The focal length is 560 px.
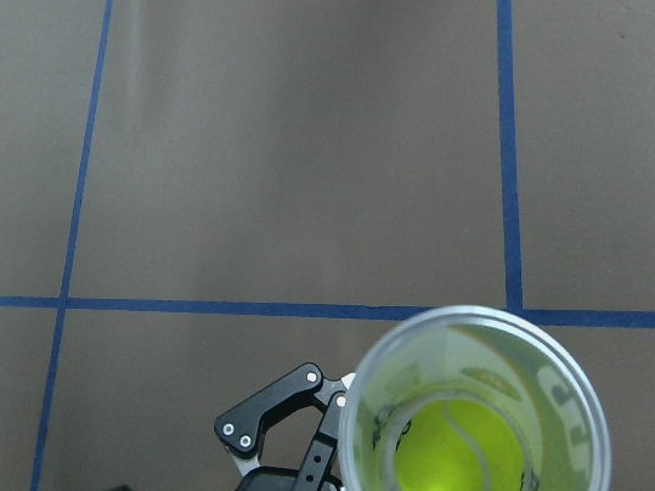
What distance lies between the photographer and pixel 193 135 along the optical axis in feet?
1.64

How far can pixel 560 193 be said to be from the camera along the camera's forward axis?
0.37 m

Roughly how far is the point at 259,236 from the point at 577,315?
0.24 metres

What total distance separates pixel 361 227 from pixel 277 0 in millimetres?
229

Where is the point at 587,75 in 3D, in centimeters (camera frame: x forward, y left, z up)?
(38.0, -17.4, 11.4)

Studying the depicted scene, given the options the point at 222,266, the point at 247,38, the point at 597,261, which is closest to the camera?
the point at 597,261

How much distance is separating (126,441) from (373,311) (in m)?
0.24

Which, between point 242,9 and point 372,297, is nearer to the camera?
point 372,297

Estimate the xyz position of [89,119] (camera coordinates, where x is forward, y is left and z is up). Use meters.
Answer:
(0.558, 0.242, 0.128)

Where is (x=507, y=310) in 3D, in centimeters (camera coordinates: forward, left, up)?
(37.1, -11.7, -4.2)

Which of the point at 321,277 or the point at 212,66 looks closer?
the point at 321,277

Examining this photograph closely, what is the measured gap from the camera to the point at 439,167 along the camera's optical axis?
16.01 inches

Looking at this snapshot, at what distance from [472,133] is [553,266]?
10.9 cm

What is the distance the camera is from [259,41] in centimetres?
49.3

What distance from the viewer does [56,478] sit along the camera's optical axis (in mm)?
483

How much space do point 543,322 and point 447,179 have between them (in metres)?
0.12

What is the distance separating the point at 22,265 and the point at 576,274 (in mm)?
502

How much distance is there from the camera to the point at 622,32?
377mm

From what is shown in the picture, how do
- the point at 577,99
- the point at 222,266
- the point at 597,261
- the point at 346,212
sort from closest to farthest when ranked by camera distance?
the point at 597,261
the point at 577,99
the point at 346,212
the point at 222,266

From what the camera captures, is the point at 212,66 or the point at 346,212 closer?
the point at 346,212

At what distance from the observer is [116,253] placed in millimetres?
508

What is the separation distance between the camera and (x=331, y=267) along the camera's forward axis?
42.3cm

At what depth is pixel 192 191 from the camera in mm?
488
